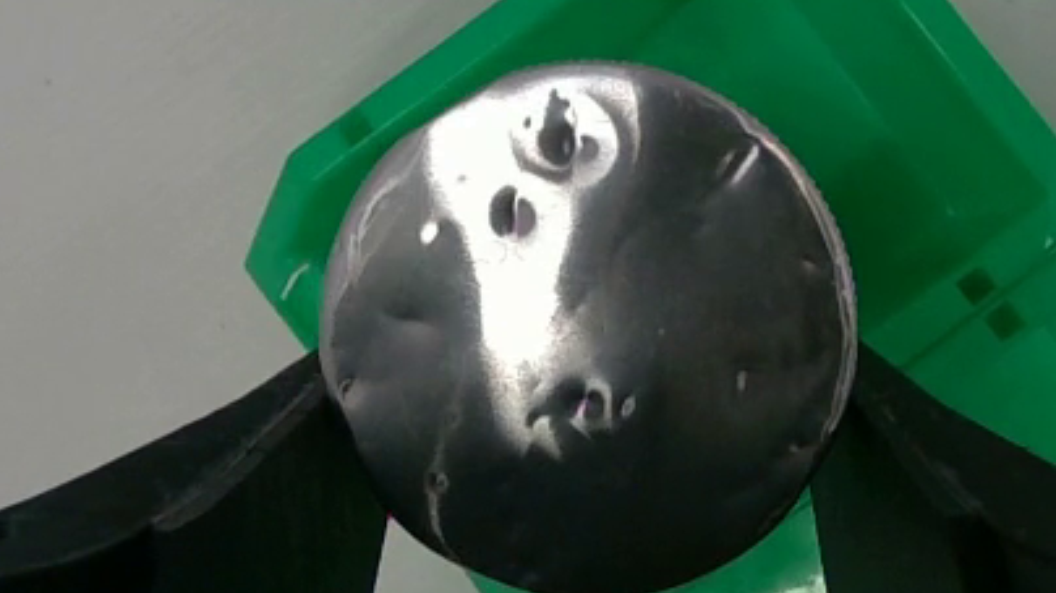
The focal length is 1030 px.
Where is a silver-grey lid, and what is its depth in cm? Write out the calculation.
Pixel: (589, 330)
Edges: (470, 98), (717, 565)
Size in the image = √((717 - 470)² + (565 - 98)²) = 528 px
Real size ≈ 5.4 cm
Distance from the camera = focal length × real size / size in the image = 1030 × 5.4 / 528 = 10.5 cm
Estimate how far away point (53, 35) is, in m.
0.313
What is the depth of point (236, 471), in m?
0.092
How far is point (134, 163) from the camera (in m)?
0.310
